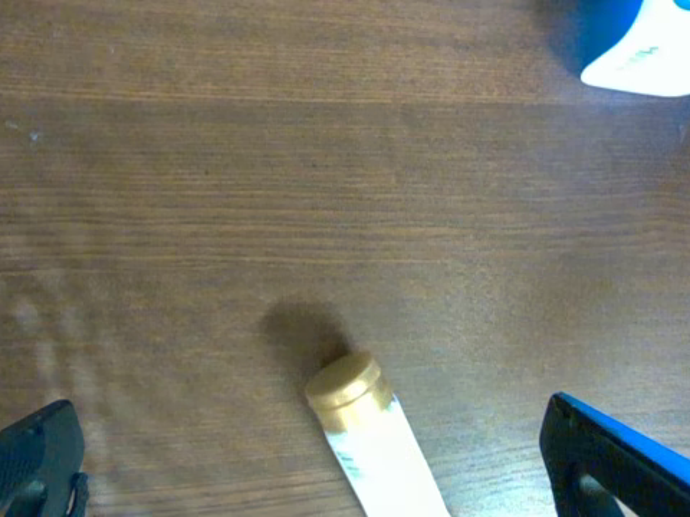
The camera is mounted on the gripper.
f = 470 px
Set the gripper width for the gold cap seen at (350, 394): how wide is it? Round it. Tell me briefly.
Around 4 centimeters across.

